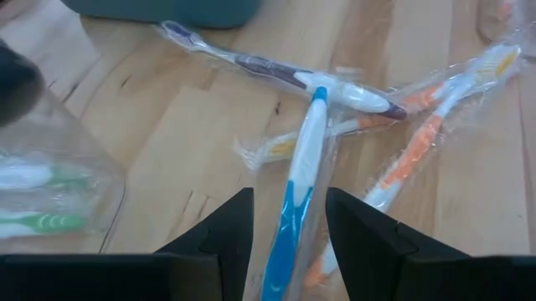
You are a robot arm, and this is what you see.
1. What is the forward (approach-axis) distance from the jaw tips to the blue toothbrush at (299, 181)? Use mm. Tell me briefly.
About 25 mm along the axis.
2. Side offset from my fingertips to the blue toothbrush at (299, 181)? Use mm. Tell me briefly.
4 mm to the right or so.
